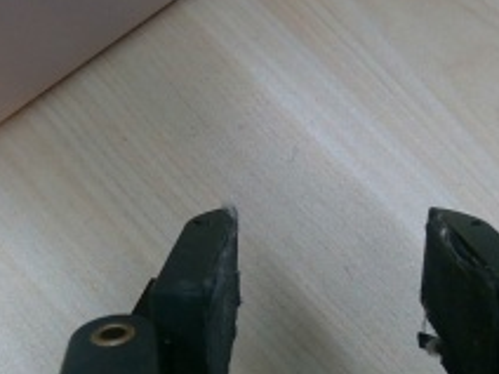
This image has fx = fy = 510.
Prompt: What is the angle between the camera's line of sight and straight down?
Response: 21°

